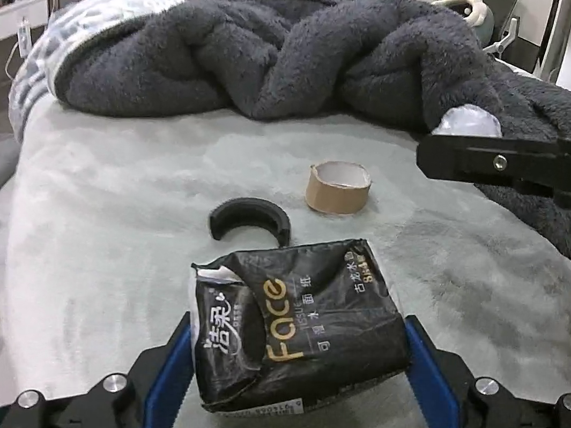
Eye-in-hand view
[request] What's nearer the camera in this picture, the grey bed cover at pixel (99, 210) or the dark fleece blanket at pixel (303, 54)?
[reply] The grey bed cover
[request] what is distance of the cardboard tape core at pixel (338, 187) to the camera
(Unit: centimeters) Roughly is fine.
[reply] 22 centimeters
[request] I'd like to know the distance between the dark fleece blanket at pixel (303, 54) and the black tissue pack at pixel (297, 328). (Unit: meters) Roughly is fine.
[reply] 0.31 meters
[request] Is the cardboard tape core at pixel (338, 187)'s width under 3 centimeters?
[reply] Nope
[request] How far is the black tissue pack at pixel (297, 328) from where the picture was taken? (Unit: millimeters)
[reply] 101 millimeters
